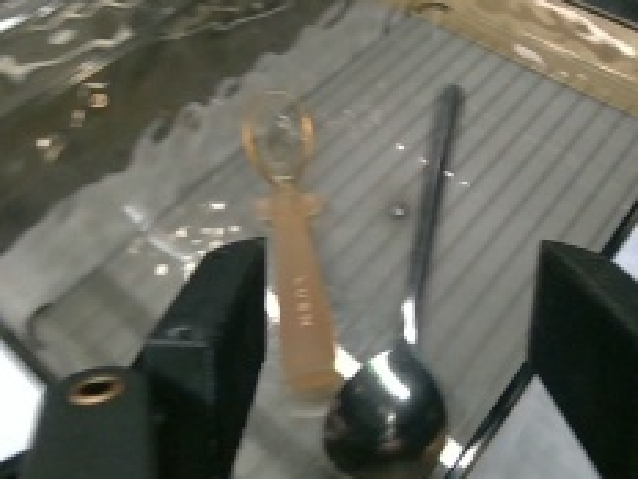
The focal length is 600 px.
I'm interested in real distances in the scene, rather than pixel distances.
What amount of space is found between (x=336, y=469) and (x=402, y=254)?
82 millimetres

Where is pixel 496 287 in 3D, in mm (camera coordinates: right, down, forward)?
(65, 18, 216)

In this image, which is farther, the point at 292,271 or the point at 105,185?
the point at 105,185

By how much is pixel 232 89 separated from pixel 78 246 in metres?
0.10

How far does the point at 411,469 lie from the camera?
6.81 inches

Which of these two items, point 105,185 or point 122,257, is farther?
point 105,185

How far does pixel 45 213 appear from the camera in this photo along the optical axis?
0.24 m

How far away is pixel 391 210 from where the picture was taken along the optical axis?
239 millimetres

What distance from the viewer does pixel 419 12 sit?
12.30 inches

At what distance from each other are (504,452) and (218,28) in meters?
0.22

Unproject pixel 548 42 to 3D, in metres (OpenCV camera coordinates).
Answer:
(0.109, -0.093, 0.279)

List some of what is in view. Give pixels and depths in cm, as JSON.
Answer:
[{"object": "metal spoon", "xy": [389, 414], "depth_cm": 17.3}, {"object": "amber spoon", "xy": [290, 251], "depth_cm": 23.0}]

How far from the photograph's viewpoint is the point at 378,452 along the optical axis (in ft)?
0.56

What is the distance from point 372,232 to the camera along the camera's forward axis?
0.766 feet

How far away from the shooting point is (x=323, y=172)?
0.25 metres

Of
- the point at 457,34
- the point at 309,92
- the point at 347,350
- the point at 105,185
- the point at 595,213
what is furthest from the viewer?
the point at 457,34

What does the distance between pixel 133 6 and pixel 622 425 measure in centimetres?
21.4

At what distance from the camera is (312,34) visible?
11.96 inches
